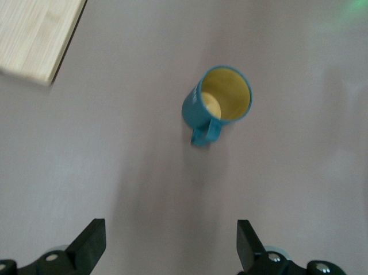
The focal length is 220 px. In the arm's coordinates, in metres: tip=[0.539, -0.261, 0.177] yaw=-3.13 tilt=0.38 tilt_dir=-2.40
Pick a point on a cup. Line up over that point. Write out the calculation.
Cup: pixel (218, 106)
Where the gripper would land: (145, 199)
Error right in the image: about 0.118 m
Error up in the image: about 0.149 m
Image right, in the arm's axes = (cos(yaw), sin(yaw)) = (cos(-3.13), sin(-3.13)) = (-1.000, -0.012)
Image up, in the arm's axes = (-sin(yaw), cos(yaw)) = (0.012, -1.000)
Move = error right * image right + error up * image up = 0.118 * (-1.000, -0.012) + 0.149 * (0.012, -1.000) = (-0.116, -0.150) m
New position = tip + move = (0.539, -0.261) + (-0.116, -0.150) = (0.423, -0.411) m
Length of the move = sqrt((-0.116)^2 + (-0.150)^2) = 0.190 m
Lined up before moving (within 0.02 m)? 0.190 >= 0.02, so no
